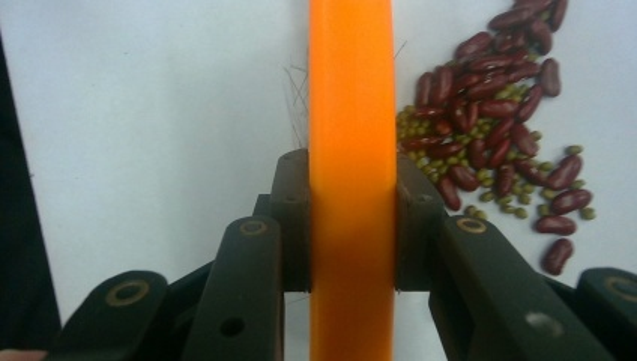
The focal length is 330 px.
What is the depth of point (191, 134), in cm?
15.9
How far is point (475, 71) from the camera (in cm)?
13.9
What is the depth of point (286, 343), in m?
0.149
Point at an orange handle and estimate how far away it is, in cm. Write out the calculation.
Position in the image: (352, 131)
Opposite edges: (310, 180), (395, 180)
Size in pixels = 395 - 310 = 85 px
True size ≈ 2.2 cm
Depth = focal length * true size / size in pixels = 330 * 2.2 / 85 = 8.5 cm
